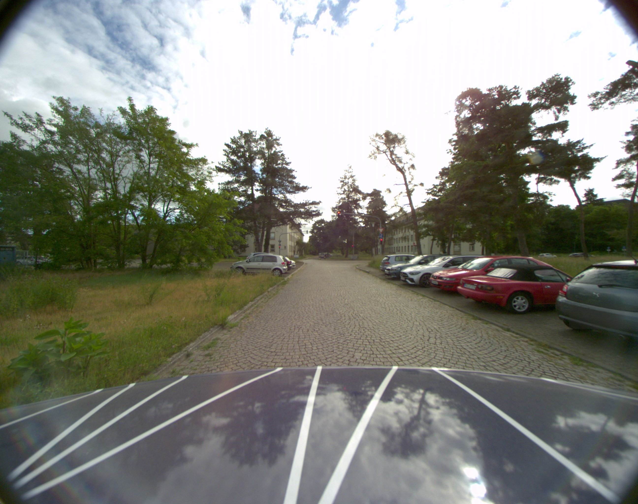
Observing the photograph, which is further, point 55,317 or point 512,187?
point 512,187

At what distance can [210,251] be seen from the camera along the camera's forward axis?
13050 millimetres

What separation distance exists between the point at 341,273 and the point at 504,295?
12781 mm

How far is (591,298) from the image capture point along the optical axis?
3.83 metres

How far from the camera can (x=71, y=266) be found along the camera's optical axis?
13241 millimetres

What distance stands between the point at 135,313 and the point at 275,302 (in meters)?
3.93

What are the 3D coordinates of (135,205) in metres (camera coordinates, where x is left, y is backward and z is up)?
(10.13, -12.26, 2.69)

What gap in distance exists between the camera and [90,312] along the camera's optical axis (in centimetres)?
602

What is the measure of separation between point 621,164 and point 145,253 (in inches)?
2643

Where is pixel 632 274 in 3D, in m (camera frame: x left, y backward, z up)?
(-5.27, -3.78, -0.34)

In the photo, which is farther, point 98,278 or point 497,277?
point 98,278

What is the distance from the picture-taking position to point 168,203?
46.0 feet

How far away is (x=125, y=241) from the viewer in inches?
577

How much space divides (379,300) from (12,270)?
54.3 ft

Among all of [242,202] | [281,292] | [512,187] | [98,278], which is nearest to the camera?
[281,292]

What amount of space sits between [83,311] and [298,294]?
640 cm

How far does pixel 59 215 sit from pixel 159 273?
204 inches

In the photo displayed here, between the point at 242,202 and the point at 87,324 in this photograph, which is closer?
the point at 87,324

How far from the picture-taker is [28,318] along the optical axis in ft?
17.4

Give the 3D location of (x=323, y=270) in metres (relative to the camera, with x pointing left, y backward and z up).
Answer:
(-0.28, -21.38, -1.48)

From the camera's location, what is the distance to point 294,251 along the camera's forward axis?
78525 mm

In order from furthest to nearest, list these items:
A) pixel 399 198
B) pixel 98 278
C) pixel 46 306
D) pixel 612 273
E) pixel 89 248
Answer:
pixel 399 198
pixel 89 248
pixel 98 278
pixel 46 306
pixel 612 273

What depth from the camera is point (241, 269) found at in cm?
1487
